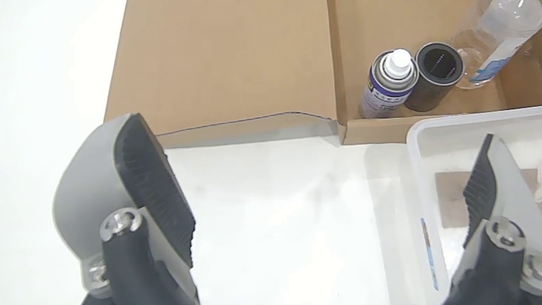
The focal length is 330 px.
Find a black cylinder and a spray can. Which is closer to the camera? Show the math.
Black cylinder: at (441, 67), depth ≈ 34.1 cm
Spray can: at (392, 82), depth ≈ 29.2 cm
Comparison: 29.2 < 34.1
Closer to the camera: spray can
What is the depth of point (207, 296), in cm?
32.0
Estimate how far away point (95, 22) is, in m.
0.429
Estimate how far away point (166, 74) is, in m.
0.381
